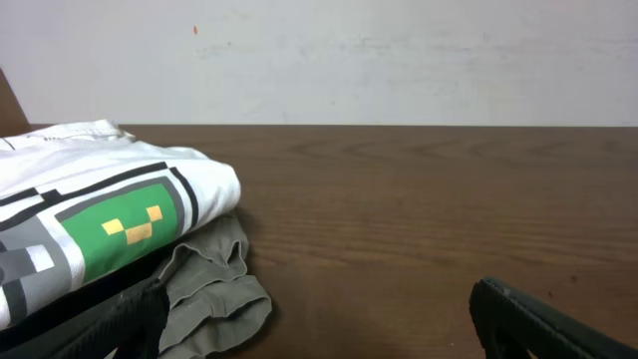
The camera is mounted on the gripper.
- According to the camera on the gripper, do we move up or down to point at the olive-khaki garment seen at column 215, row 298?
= down
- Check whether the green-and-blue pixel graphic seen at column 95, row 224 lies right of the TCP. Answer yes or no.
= No.
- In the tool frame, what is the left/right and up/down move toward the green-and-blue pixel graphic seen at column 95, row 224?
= 4.9 in to the left, 1.1 in down.
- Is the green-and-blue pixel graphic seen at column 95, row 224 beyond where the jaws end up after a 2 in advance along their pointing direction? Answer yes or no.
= Yes.
